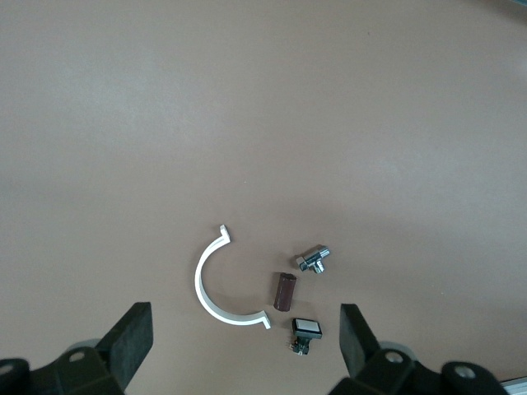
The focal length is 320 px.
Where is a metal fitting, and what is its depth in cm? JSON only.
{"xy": [314, 258], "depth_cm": 55.3}
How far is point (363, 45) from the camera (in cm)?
52.6
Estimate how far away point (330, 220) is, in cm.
56.4
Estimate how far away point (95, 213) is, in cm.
53.2
